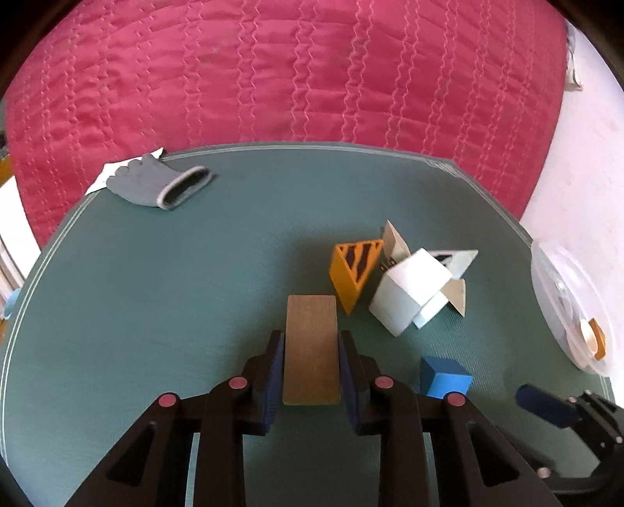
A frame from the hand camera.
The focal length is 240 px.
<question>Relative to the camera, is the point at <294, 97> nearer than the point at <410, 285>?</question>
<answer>No</answer>
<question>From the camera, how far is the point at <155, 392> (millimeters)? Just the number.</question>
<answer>111</answer>
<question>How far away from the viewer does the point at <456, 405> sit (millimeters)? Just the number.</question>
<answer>61</answer>
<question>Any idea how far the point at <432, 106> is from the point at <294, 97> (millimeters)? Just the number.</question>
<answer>292</answer>
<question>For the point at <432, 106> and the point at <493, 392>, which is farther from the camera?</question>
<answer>point at <432, 106></answer>
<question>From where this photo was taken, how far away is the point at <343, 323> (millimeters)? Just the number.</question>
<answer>160</answer>
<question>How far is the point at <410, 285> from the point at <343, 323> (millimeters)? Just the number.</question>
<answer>53</answer>
